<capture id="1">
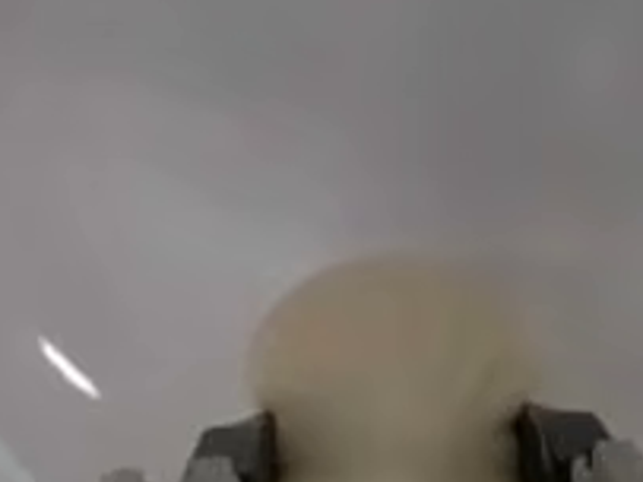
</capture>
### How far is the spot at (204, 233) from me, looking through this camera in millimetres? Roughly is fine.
277mm or so.

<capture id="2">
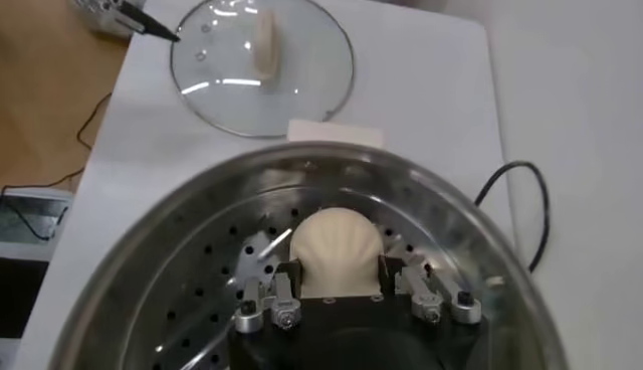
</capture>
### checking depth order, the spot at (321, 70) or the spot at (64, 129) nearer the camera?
The spot at (321, 70) is closest.

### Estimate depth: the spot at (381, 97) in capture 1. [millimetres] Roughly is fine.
Somewhere near 274mm.

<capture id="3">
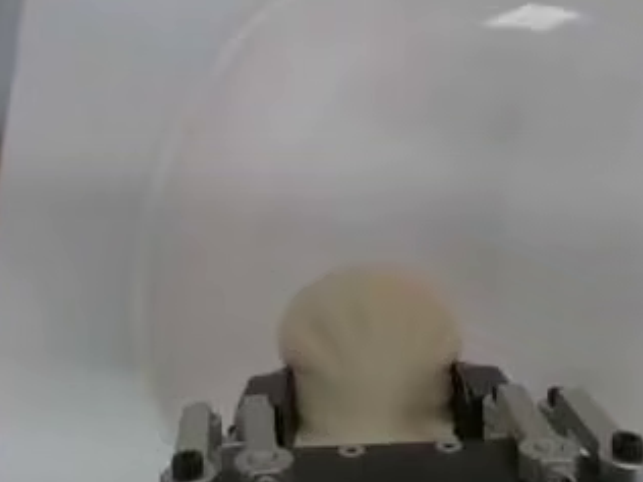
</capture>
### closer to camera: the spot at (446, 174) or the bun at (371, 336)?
The bun at (371, 336) sits closer.

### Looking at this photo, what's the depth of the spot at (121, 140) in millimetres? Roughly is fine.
Around 308mm.

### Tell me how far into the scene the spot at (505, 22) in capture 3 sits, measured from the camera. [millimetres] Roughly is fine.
About 296mm.

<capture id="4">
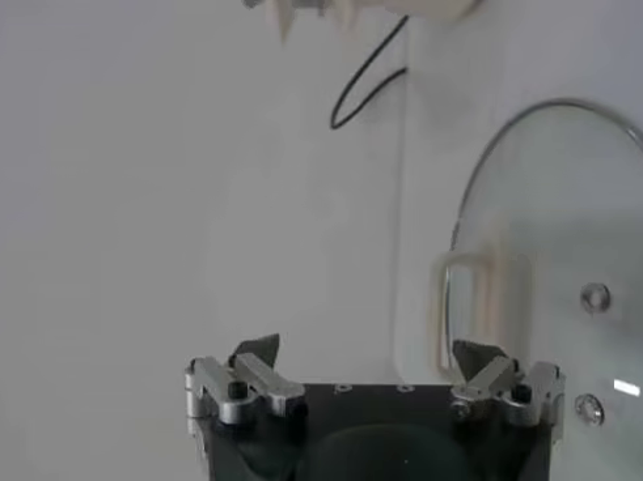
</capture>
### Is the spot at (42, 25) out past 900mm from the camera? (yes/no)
no

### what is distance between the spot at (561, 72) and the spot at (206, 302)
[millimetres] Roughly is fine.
Approximately 552mm.

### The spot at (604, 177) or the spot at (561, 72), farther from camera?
The spot at (561, 72) sits farther back.

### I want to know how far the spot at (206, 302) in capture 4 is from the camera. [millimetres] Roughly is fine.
The camera is 661mm from the spot at (206, 302) in capture 4.

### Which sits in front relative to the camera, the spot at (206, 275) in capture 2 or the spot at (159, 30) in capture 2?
The spot at (206, 275) in capture 2 is closer.

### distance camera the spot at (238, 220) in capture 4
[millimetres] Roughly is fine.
The camera is 656mm from the spot at (238, 220) in capture 4.

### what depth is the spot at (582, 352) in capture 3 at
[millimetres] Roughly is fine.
About 301mm from the camera.

